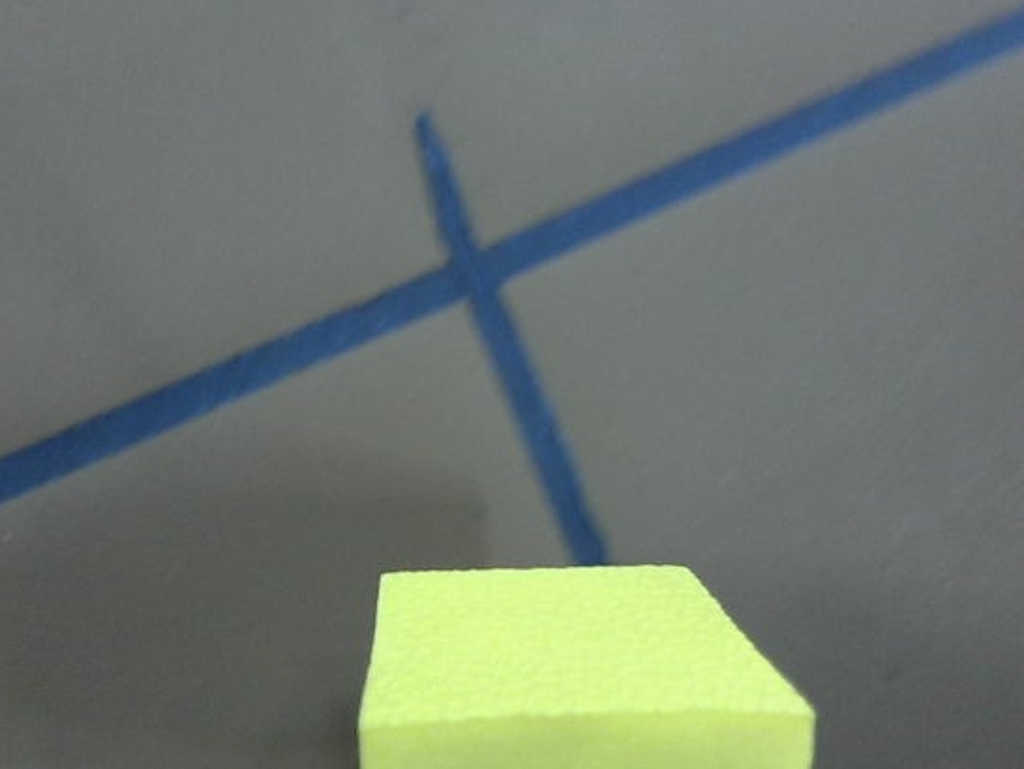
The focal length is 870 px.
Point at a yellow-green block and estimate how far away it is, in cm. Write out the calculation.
Position in the image: (655, 704)
Opposite edges: (370, 667), (771, 667)
Span in pixels = 771 - 370 = 401 px
Actual span ~ 6.7 cm
Distance from the camera = focal length * actual span / span in pixels = 870 * 6.7 / 401 = 14.5 cm
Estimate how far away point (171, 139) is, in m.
0.21
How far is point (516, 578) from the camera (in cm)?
17.3
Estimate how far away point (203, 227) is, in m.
0.21
